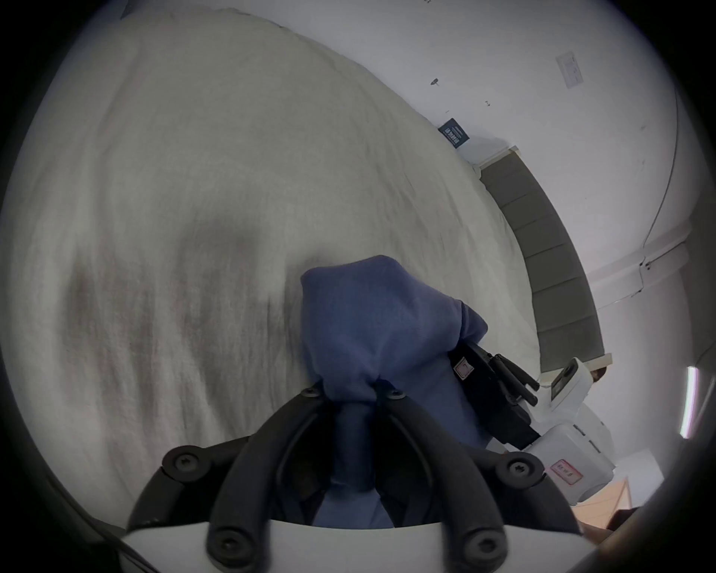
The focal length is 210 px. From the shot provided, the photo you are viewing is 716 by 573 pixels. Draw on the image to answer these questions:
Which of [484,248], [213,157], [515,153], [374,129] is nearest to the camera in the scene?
[213,157]

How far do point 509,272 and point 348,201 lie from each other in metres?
0.622

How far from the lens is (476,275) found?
35.2 centimetres

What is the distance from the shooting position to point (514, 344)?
421 millimetres

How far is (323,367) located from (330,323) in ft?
0.074

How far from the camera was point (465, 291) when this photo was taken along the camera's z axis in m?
0.298

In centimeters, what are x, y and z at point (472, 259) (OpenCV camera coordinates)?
(21.5, -5.4, 36.3)

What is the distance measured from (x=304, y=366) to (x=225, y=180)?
0.422 feet

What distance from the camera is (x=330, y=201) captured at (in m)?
0.166

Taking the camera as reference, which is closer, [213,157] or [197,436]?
[197,436]

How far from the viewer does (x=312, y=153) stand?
17.0cm

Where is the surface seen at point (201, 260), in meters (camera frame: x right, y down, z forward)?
(-0.083, -0.014, 0.092)

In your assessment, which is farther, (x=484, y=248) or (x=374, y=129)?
(x=484, y=248)

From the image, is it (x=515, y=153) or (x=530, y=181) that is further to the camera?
(x=515, y=153)

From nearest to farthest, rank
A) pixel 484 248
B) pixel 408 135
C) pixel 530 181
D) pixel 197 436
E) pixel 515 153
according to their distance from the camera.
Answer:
pixel 197 436
pixel 408 135
pixel 484 248
pixel 530 181
pixel 515 153

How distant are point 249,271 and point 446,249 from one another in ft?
0.880

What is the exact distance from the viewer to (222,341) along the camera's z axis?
90 millimetres

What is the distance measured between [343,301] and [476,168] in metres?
1.340

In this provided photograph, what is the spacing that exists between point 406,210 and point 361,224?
9.5cm

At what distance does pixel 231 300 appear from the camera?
3.88 inches

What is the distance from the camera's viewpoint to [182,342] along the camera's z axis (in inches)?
2.99

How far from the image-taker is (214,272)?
9.6cm

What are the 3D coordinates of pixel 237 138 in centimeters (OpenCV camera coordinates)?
(-9.4, -11.6, 12.1)
